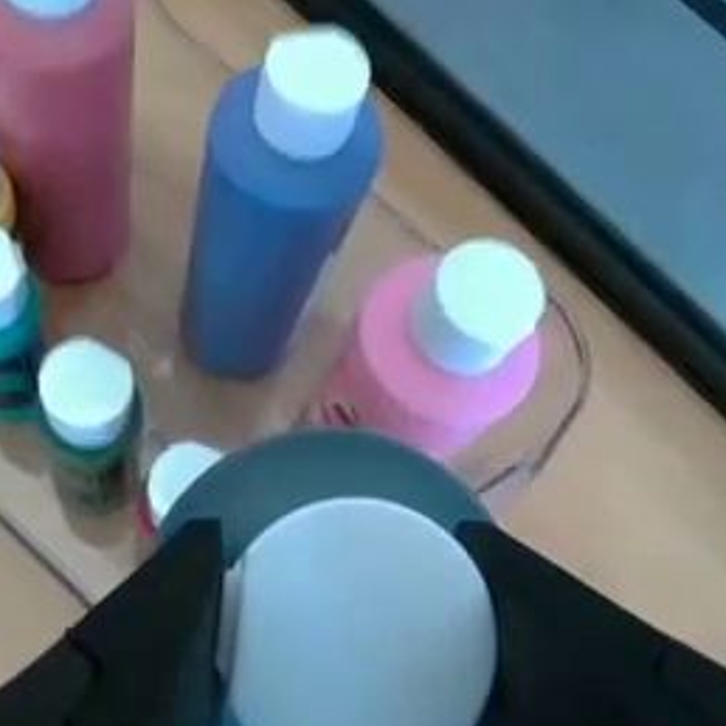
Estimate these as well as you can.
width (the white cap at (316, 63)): 2.6 cm.
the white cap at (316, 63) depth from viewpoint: 23.1 cm.
